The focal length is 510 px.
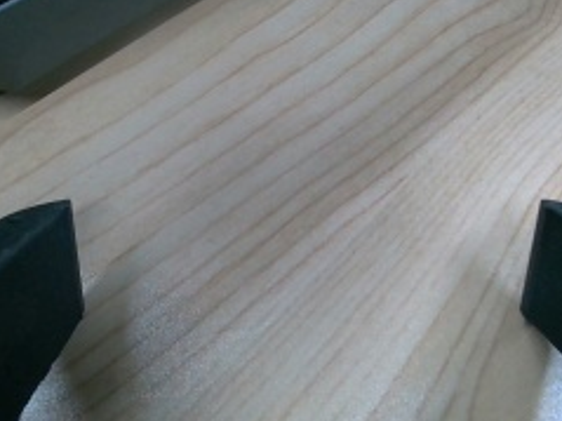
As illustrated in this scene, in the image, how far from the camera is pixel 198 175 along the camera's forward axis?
82 mm

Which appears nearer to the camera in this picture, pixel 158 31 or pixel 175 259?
pixel 175 259

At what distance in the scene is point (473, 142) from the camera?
8.8 centimetres

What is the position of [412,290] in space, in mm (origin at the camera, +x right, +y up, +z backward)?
(19, -11, -75)

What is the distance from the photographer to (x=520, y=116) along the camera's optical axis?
0.091 metres

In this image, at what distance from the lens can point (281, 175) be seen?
0.083m

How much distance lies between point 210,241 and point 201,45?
41 mm

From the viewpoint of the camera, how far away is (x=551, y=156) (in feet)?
0.286

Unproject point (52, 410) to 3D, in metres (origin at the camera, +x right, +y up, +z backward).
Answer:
(-0.029, -0.026, -0.064)

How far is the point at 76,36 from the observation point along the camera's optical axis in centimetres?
8.2

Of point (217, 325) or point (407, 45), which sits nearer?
point (217, 325)

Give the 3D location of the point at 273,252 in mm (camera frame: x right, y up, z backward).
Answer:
(-1, -6, -76)

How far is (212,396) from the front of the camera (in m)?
0.066

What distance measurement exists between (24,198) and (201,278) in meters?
0.031

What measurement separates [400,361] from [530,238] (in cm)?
2.9

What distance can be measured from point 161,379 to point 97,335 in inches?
0.43

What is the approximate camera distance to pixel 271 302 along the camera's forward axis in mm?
73

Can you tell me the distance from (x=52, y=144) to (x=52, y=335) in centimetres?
4.1

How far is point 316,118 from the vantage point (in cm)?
8.8

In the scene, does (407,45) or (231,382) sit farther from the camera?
(407,45)
